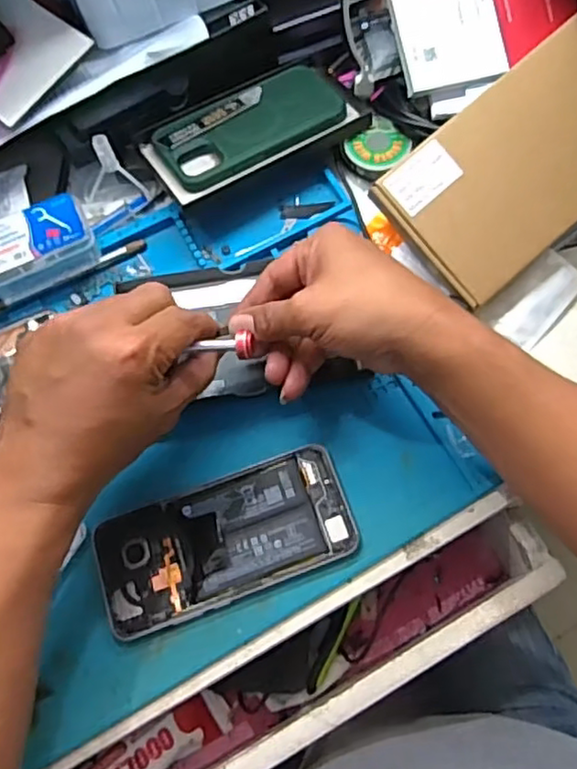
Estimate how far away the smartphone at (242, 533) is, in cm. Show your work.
Edges: (102, 589), (346, 499)
True size across the view ≈ 16.8 cm
Apparent size = √((346 − 102)² + (589 − 499)²) = 260 px
Focal length ≈ 650 px
Depth = focal length × true size ÷ apparent size = 650 × 16.8 ÷ 260 = 42.0 cm
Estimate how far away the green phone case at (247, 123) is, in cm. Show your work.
Edges: (158, 174), (336, 85)
True size across the view ≈ 16.1 cm
Apparent size = √((336 − 158)² + (174 − 85)²) = 199 px
Depth = focal length × true size ÷ apparent size = 650 × 16.1 ÷ 199 = 52.6 cm
